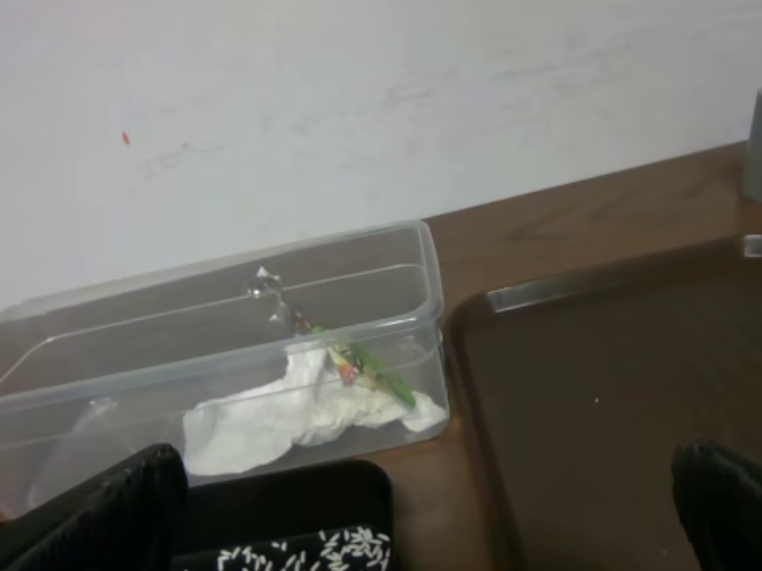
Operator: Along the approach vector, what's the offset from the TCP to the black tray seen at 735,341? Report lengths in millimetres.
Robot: Approx. 225 mm
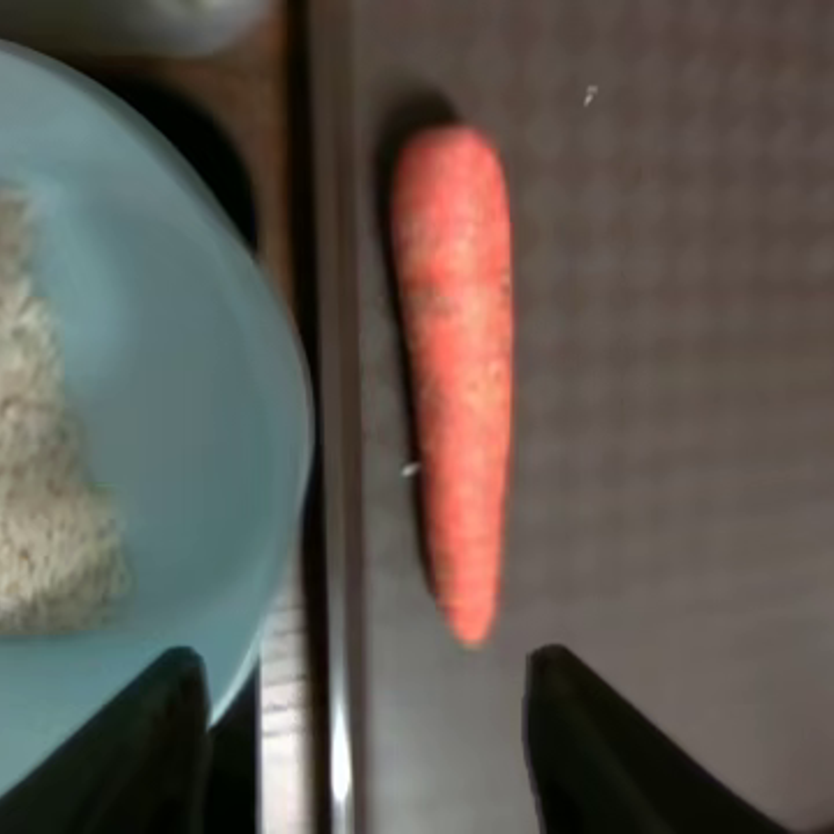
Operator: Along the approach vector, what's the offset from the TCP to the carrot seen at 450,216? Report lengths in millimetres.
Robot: Approx. 104 mm
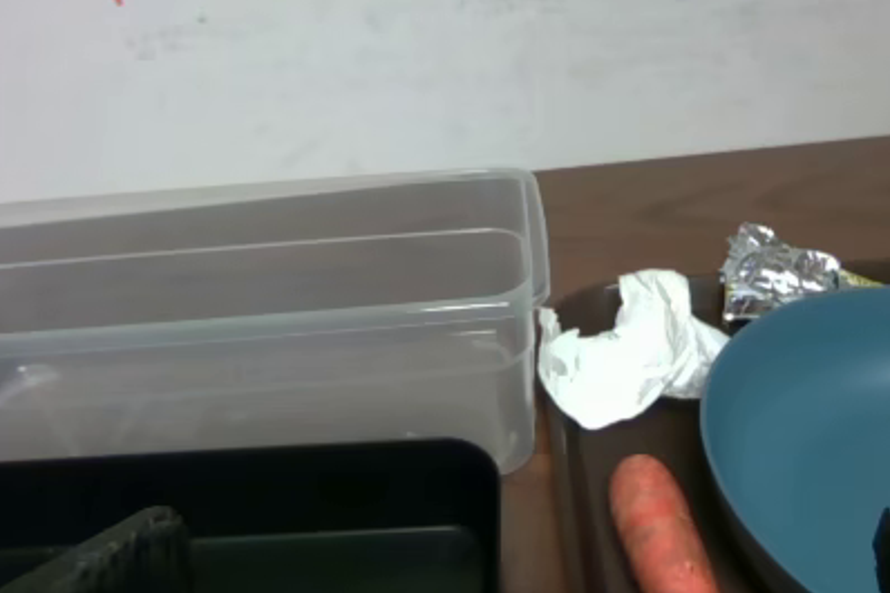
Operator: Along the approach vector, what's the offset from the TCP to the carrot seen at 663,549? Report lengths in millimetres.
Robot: Approx. 115 mm
